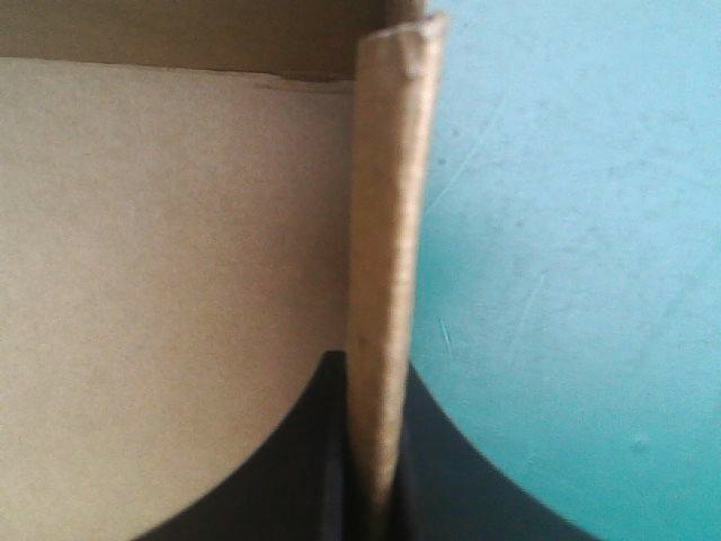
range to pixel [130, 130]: 16.5 cm
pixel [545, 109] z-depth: 16.7 cm
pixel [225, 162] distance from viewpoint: 16.7 cm
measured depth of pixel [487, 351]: 18.2 cm
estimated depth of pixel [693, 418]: 18.7 cm
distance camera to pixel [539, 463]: 19.0 cm
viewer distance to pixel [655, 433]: 18.8 cm
